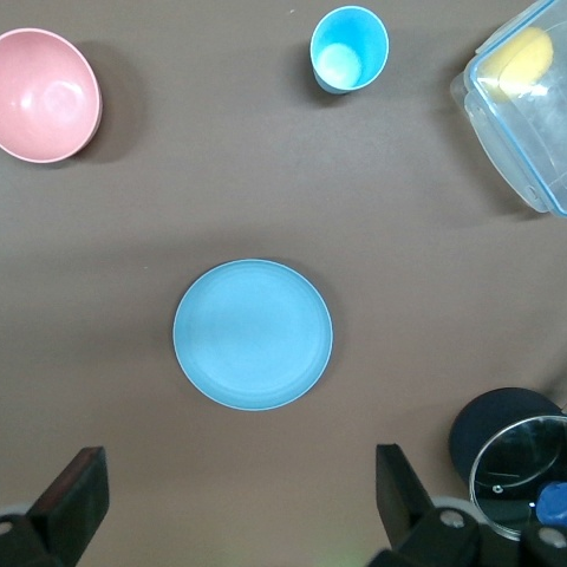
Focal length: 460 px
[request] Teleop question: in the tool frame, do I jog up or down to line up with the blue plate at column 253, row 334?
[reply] Down.
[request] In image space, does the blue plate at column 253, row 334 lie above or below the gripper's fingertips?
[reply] Above.
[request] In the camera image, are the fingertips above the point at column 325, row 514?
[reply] Yep.
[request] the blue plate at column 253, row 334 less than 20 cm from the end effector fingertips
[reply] Nope.
